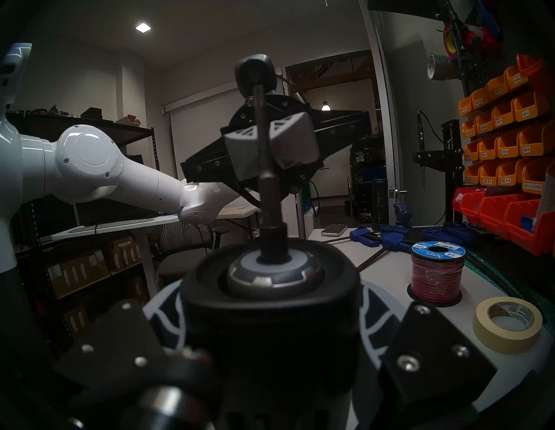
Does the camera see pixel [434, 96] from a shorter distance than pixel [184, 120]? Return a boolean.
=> True
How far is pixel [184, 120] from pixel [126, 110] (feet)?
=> 2.6 ft
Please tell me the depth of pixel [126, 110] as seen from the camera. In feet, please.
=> 7.2 ft
